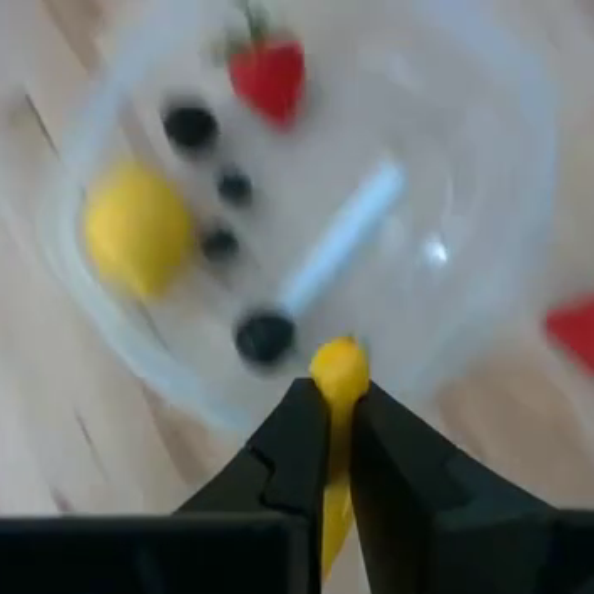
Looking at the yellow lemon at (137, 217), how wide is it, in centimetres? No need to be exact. 5 centimetres
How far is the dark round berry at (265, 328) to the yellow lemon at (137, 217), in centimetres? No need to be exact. 7 centimetres
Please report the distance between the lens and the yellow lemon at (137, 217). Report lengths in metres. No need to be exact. 0.22 metres
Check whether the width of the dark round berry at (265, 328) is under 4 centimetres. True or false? true
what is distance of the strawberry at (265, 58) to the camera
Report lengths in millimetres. 221 millimetres
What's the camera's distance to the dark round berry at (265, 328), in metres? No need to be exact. 0.23 metres
